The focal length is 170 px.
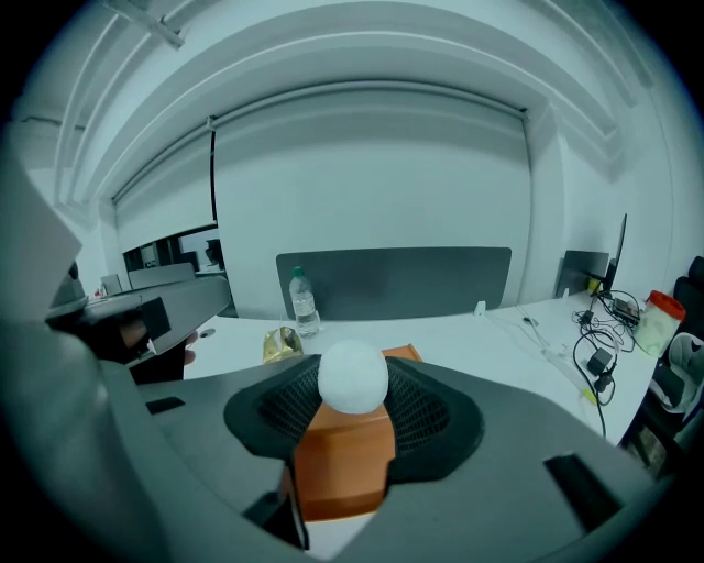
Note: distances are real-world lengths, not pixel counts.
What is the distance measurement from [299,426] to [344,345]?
0.053 meters

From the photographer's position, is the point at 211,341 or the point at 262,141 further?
the point at 262,141

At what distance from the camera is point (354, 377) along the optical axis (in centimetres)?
8.6

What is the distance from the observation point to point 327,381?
0.088 meters

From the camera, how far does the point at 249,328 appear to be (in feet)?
1.837

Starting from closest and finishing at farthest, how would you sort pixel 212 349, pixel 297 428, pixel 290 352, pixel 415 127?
pixel 297 428 < pixel 290 352 < pixel 212 349 < pixel 415 127

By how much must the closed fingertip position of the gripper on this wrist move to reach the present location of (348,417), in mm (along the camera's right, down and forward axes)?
(0, 161, 102)

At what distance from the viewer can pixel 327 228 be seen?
73.9 cm

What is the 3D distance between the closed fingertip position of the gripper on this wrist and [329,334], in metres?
0.436

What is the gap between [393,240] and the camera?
73.6cm

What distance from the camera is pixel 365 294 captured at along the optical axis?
534mm

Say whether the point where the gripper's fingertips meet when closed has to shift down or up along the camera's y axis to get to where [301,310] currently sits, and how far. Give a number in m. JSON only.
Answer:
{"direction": "down", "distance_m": 0.046}

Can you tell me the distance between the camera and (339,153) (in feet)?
2.095

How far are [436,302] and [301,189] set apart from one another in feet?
2.393

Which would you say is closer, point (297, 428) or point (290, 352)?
point (297, 428)

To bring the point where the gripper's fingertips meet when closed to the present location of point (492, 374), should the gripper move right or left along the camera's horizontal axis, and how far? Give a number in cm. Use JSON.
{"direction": "right", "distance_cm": 34.3}

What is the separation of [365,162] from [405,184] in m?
0.198

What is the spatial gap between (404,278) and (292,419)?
0.490 meters

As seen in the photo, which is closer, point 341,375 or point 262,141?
point 341,375

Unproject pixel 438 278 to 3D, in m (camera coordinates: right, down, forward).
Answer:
(0.277, 0.007, 0.507)

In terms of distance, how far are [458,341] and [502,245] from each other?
25.64 inches

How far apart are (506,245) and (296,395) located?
1079 mm

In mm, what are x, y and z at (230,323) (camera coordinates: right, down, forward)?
(-504, 196, 584)

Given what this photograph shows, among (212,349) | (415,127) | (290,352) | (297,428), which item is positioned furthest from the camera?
(415,127)

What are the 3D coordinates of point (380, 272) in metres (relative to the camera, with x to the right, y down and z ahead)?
(0.084, -0.013, 0.507)

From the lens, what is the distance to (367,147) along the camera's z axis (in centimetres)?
62.4

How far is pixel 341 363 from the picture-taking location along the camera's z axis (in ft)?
0.298
